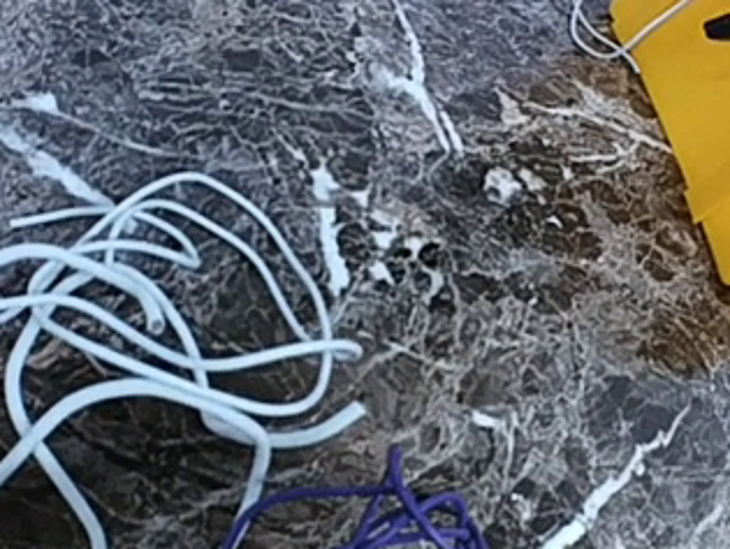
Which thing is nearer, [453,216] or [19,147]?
[19,147]

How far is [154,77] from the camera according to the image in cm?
20.7

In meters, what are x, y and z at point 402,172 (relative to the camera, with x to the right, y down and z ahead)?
(0.011, -0.030, 0.235)

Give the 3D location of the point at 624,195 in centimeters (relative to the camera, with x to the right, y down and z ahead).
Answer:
(9.7, -2.8, 28.7)

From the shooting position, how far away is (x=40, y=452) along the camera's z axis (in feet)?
0.484

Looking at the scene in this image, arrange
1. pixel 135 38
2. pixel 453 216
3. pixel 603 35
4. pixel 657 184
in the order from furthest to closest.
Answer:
pixel 603 35, pixel 657 184, pixel 453 216, pixel 135 38

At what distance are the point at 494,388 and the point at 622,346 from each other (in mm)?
58

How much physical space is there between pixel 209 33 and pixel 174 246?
7.4 centimetres

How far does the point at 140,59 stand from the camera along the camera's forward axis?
20.7cm

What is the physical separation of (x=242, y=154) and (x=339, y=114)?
3.8cm

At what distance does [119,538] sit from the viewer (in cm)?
15.1

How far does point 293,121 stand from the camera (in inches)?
8.79

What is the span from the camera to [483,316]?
0.739ft

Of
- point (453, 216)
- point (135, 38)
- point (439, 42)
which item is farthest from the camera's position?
point (439, 42)

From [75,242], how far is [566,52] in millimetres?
223

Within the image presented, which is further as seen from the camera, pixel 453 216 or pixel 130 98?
pixel 453 216

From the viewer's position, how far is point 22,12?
0.636ft

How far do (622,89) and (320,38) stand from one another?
0.148 m

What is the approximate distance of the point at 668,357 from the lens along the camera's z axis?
258 millimetres

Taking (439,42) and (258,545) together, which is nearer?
(258,545)

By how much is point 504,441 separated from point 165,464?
3.61 inches

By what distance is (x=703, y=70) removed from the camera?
0.298 m

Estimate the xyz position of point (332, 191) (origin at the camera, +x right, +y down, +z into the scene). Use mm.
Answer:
(-9, -23, 219)
